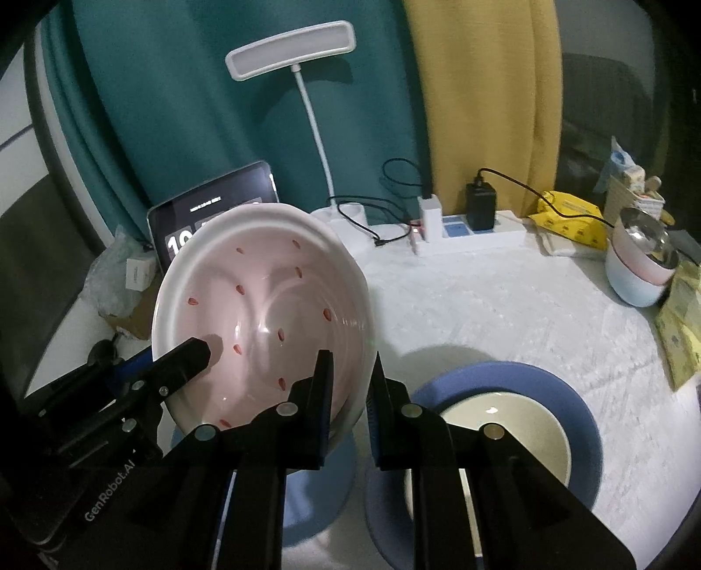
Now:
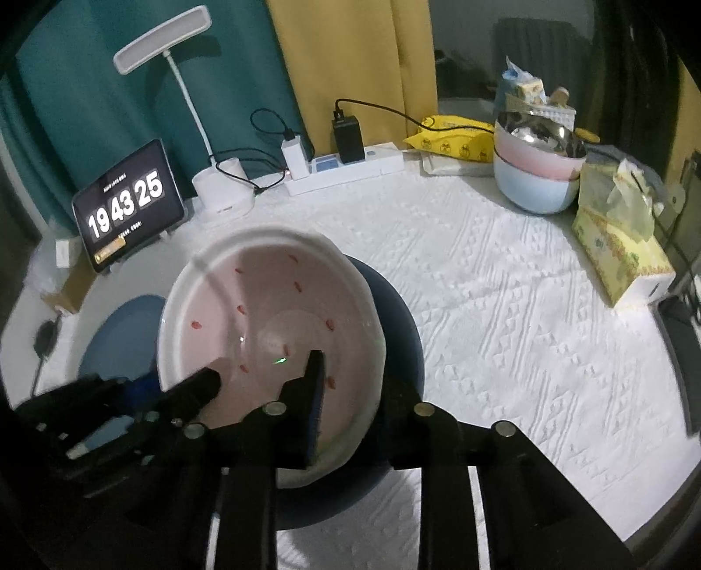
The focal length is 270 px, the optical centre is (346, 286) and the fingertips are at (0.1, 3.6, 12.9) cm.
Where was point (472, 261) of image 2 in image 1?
[591, 354]
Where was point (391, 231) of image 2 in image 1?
[528, 318]
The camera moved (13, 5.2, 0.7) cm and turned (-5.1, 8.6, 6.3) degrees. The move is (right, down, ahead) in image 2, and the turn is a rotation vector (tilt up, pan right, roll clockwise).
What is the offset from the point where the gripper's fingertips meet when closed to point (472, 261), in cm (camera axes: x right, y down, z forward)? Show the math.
Match in image 1: (591, 354)
Lens distortion: too large to triangulate
Depth by eye ~ 24.4 cm
Right of the camera ~ 12.4 cm
Down from the camera ~ -2.5 cm
Offset = (right, down, depth) - fingertips = (12.4, -2.5, 24.4) - (0.1, 3.6, 12.9) = (12.3, -6.1, 11.5) cm
If I closed now, would that point be between the fingertips? no
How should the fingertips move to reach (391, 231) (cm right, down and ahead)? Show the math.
Match in image 1: (528, 318)
Lens distortion: too large to triangulate
Depth by eye ~ 29.7 cm
Right of the camera ~ 5.1 cm
Down from the camera ~ -6.2 cm
Offset = (right, down, depth) - fingertips = (5.1, -6.2, 29.7) - (0.1, 3.6, 12.9) = (5.0, -9.8, 16.8) cm
If I closed now, would that point be between the fingertips? no
